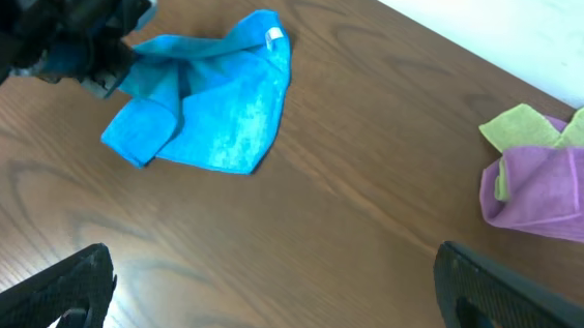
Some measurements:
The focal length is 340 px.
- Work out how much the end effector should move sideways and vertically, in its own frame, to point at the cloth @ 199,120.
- left 9.7 cm; down 8.8 cm
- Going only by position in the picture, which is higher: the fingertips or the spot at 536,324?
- the fingertips
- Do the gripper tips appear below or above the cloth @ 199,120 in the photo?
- below
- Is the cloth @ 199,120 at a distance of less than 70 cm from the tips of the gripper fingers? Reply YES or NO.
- YES
